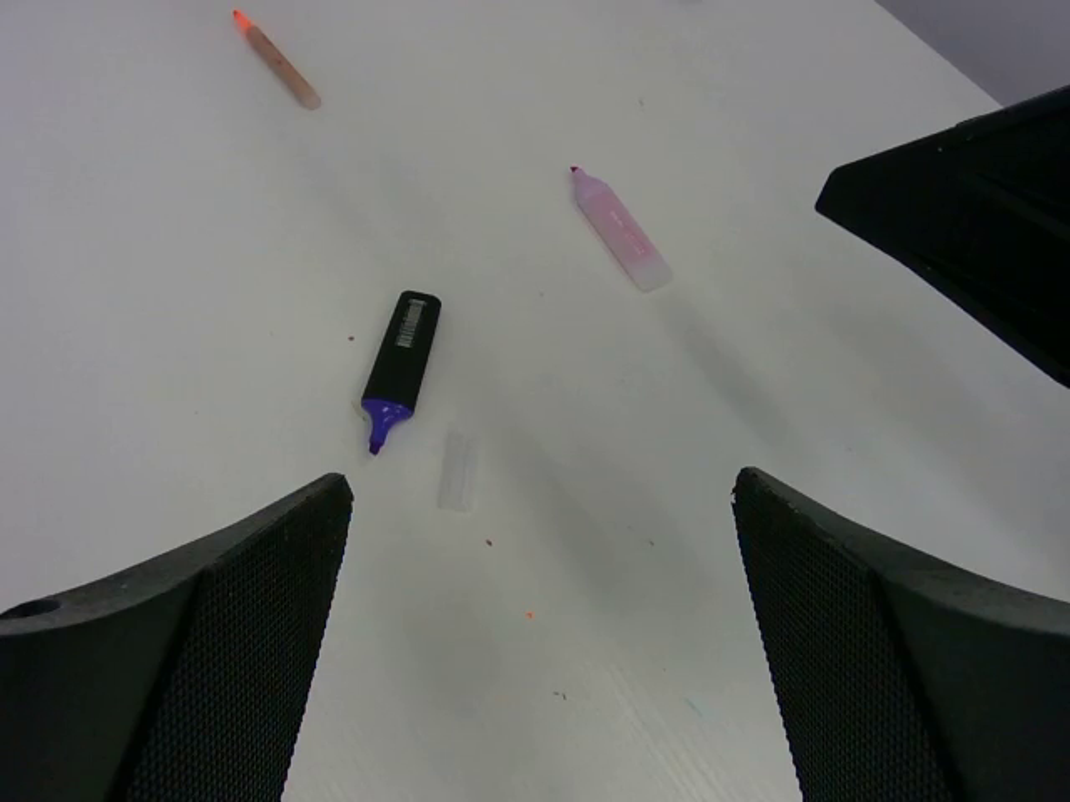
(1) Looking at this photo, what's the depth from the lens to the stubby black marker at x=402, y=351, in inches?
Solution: 13.6 in
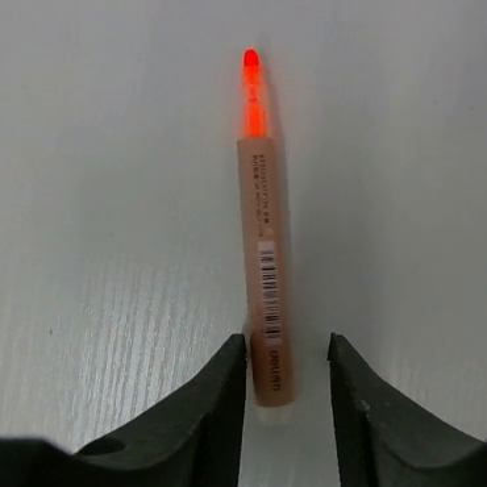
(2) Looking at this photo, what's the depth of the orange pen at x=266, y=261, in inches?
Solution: 5.8 in
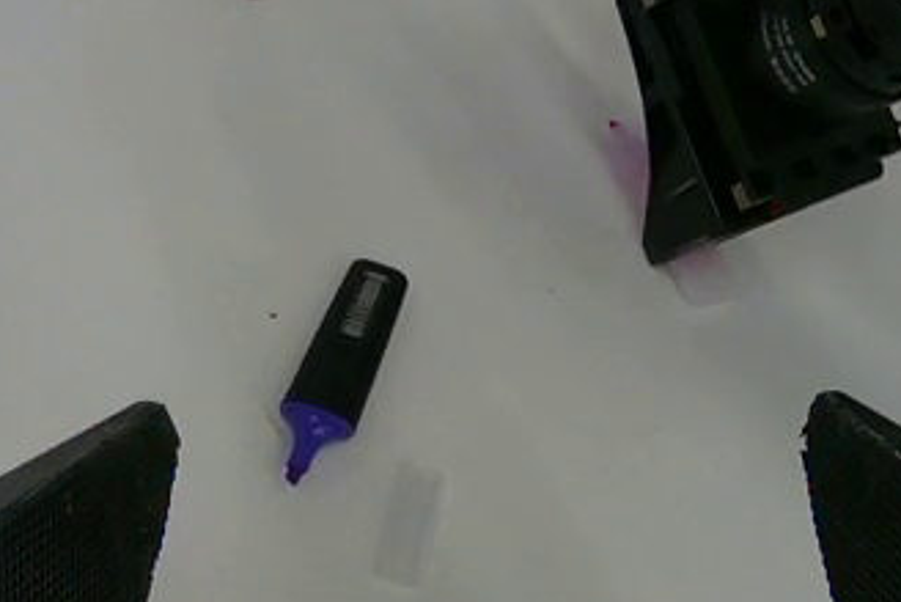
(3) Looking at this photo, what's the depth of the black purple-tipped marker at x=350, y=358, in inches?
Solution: 15.3 in
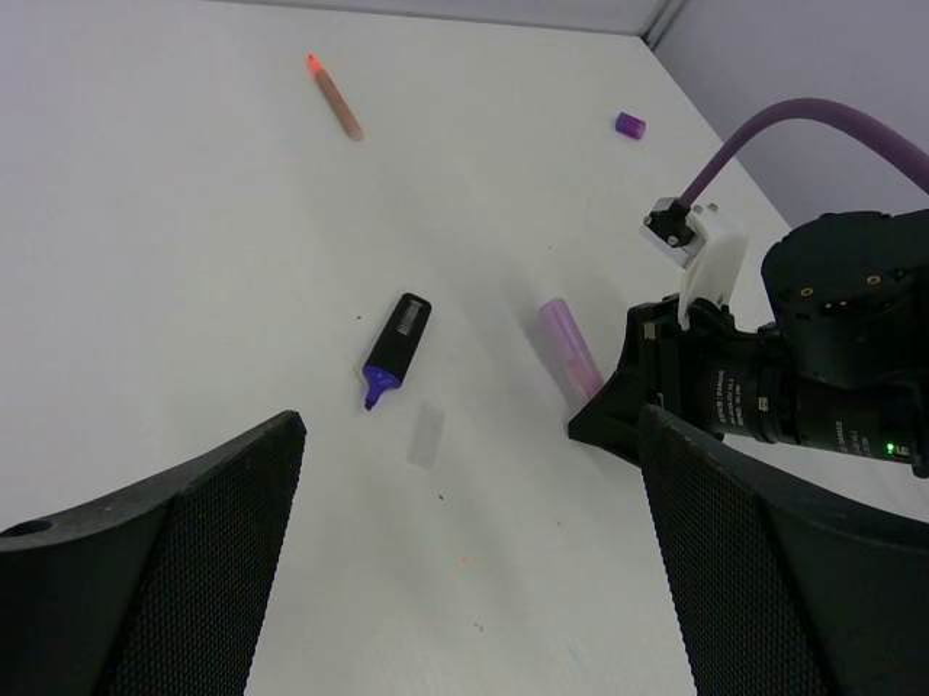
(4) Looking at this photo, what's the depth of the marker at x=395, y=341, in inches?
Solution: 15.1 in
